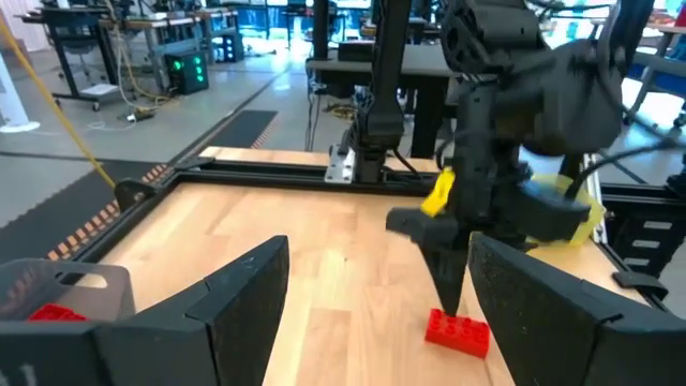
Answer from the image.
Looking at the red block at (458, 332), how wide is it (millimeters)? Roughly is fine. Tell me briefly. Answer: roughly 34 millimetres
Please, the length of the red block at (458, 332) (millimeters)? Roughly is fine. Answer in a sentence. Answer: That's around 61 millimetres.
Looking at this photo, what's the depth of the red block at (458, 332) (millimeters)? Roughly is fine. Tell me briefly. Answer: Roughly 362 millimetres.
